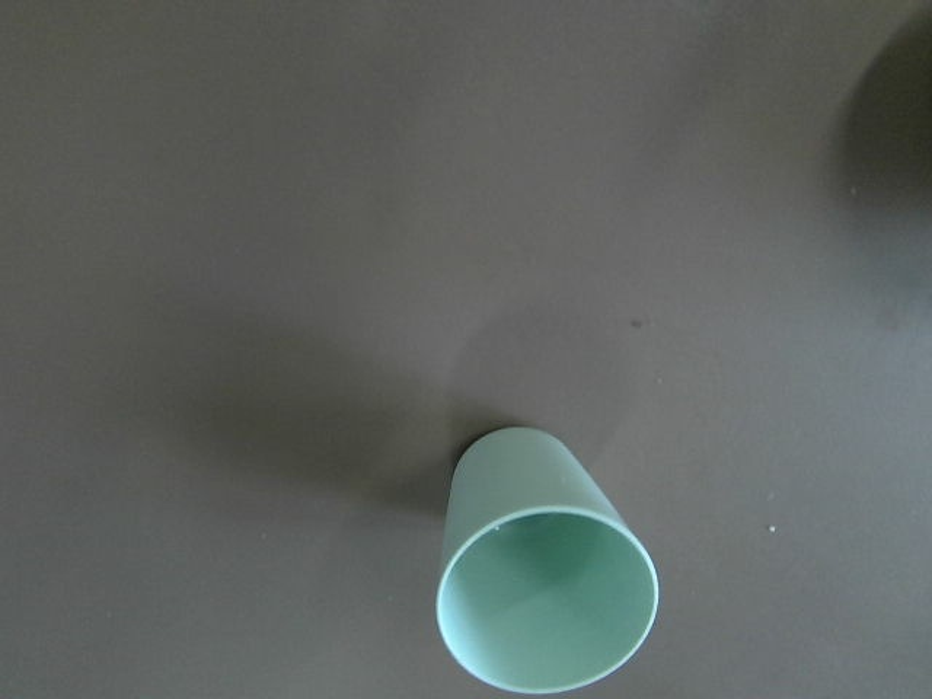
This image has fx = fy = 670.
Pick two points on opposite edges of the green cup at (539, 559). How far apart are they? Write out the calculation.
Physical size: about 7.1 cm
Edges: (441, 634), (612, 505)
Apparent size = sqrt((612 - 441)^2 + (634 - 505)^2) = 214 px
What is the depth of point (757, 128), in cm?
26.5
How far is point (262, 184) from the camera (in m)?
0.259
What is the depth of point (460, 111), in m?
0.255
